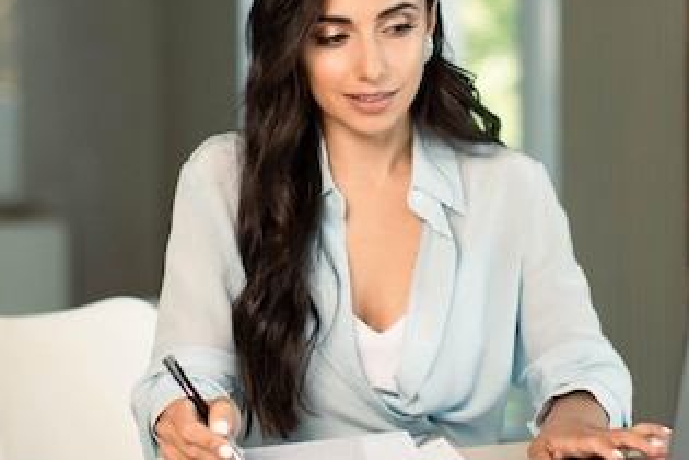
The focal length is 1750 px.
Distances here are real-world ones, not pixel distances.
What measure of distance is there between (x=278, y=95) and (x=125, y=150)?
8262 mm

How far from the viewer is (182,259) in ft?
7.32

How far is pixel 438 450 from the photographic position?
6.34 feet

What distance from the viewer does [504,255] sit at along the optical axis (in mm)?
2293

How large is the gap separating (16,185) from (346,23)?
327 inches

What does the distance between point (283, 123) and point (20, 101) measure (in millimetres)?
8198

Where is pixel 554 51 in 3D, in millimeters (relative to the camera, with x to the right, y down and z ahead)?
(826, -701, 6894)

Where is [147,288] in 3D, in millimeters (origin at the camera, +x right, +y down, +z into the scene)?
(-1163, 342, 10342)

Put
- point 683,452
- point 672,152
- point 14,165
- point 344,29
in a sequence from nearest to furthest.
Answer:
point 683,452 → point 344,29 → point 672,152 → point 14,165

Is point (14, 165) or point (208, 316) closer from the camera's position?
point (208, 316)

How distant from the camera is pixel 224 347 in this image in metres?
2.22

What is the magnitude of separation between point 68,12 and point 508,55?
12.3 ft

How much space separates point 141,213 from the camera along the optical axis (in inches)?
412

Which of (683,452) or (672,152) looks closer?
(683,452)

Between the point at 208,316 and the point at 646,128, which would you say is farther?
the point at 646,128

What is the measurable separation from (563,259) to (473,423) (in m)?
0.24

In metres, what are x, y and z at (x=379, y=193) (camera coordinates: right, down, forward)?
(0.05, -0.05, 2.32)

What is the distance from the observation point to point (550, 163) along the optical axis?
7.03 metres

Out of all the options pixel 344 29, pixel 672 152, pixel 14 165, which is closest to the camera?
pixel 344 29

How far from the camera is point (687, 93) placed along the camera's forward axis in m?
5.41

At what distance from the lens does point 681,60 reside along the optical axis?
540cm

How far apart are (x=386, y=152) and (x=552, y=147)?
15.5ft

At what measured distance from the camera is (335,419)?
7.36 feet
